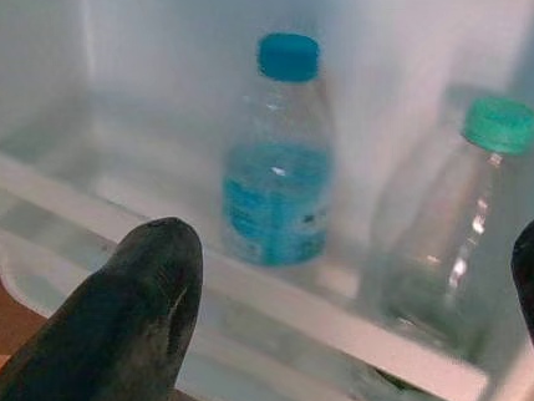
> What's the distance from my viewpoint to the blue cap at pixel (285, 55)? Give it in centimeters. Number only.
23.3
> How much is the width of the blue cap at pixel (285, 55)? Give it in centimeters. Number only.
2.8
